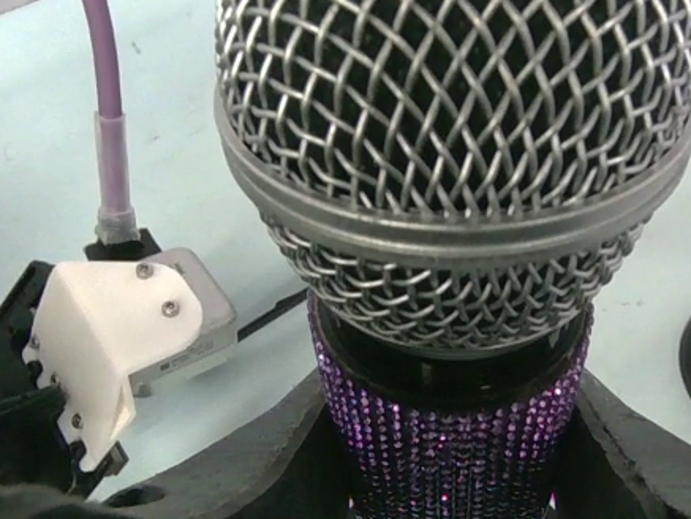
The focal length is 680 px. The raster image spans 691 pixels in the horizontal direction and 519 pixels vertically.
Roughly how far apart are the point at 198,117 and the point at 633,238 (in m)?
0.49

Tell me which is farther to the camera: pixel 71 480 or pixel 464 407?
pixel 71 480

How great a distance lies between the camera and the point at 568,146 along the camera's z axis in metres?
0.06

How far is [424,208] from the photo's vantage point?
64 mm

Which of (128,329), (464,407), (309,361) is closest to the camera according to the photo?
(464,407)

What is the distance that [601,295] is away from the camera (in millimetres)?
449

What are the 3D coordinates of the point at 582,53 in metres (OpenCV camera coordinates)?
(0.021, -0.018, 0.059)

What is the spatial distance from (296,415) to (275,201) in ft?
0.15

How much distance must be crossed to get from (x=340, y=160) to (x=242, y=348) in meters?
0.38

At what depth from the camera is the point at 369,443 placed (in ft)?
0.34

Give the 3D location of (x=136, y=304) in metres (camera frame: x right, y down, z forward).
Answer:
(-0.068, 0.015, 0.240)

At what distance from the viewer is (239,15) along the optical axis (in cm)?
6.9

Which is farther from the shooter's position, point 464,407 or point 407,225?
point 464,407

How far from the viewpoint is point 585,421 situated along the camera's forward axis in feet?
0.33

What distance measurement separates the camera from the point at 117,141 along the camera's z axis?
24.6 cm

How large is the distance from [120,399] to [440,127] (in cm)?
19.8

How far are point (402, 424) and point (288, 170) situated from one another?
0.04m

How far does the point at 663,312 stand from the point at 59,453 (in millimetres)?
371

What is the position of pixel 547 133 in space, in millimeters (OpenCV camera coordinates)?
(19, -12, 61)

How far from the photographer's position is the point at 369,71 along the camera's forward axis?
62 mm

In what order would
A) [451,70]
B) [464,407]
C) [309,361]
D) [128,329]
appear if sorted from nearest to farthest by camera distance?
[451,70] < [464,407] < [128,329] < [309,361]

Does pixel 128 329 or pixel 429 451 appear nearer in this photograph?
pixel 429 451

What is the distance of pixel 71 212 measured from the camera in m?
0.48
